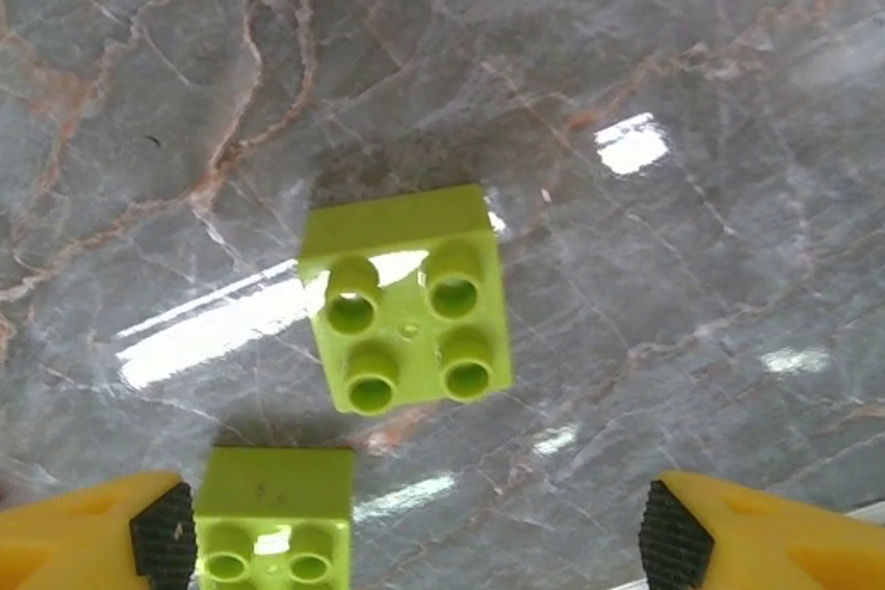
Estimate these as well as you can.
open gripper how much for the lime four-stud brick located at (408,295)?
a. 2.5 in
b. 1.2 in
b
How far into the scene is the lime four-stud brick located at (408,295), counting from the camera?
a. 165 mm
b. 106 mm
b
